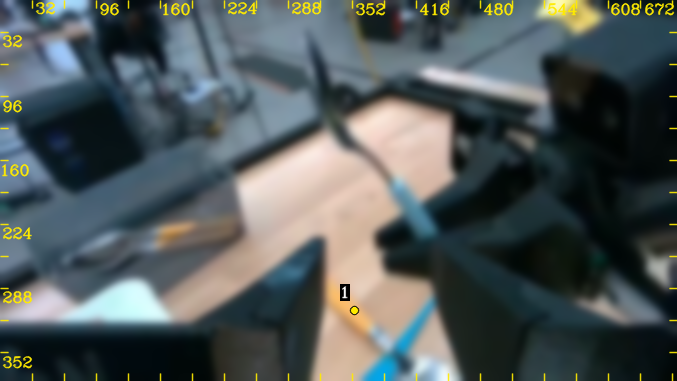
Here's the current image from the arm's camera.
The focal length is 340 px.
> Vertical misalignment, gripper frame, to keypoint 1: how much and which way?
Keypoint 1 is 153 mm down.
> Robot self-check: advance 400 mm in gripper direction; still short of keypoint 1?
nope
